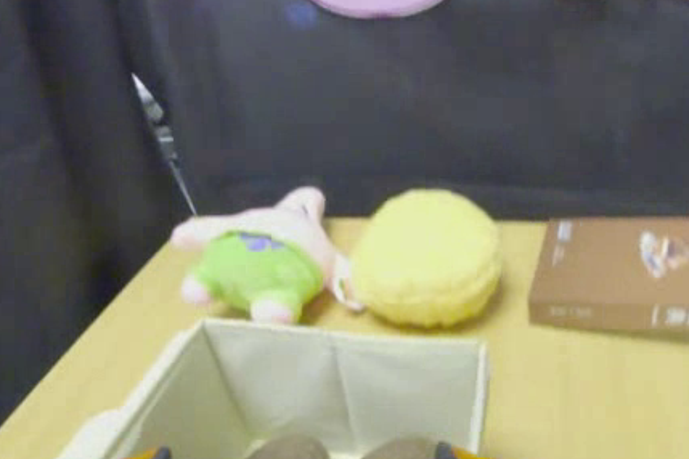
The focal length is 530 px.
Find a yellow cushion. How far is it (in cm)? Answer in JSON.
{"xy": [429, 265], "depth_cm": 48.6}
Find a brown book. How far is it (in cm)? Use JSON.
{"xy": [672, 273], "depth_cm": 44.2}
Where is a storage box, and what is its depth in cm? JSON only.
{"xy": [251, 381], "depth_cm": 37.2}
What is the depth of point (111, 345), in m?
0.58
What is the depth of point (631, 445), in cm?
34.8
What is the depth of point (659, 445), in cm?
33.9
